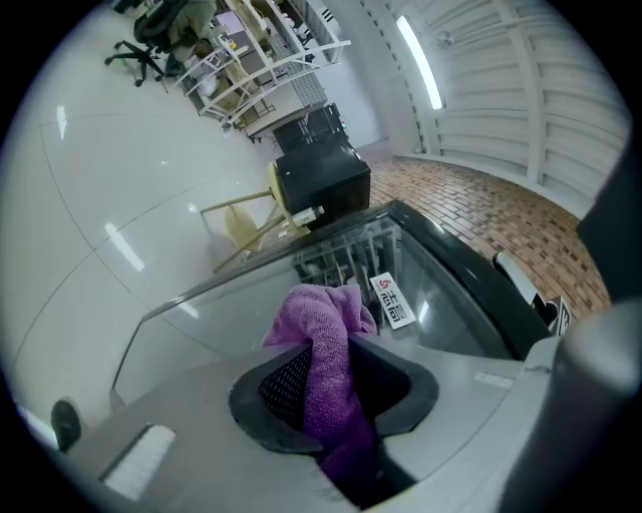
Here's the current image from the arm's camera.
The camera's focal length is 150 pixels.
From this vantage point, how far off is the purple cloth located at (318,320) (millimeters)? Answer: About 102 mm
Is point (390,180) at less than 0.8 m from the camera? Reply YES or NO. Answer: NO
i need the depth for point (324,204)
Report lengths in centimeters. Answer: About 85.6 cm
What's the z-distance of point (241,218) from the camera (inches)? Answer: About 42.0 in
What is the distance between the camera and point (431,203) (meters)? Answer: About 0.902 m
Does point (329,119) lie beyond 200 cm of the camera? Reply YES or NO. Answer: YES
